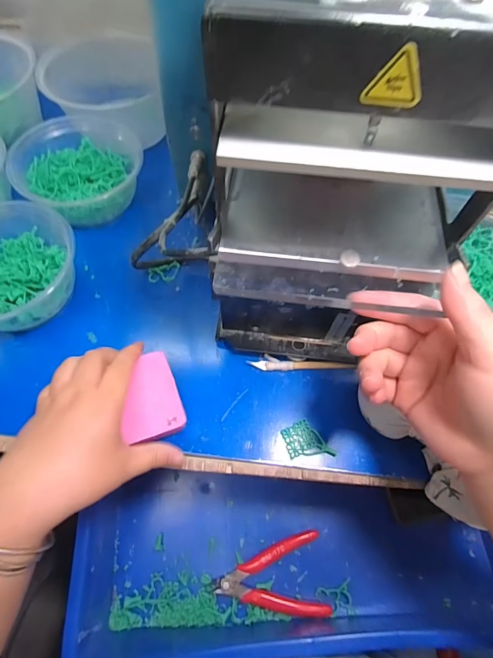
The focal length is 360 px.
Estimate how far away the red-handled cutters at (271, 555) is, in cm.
37.9
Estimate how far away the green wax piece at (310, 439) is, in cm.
31.0
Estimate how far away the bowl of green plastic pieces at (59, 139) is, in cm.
40.8
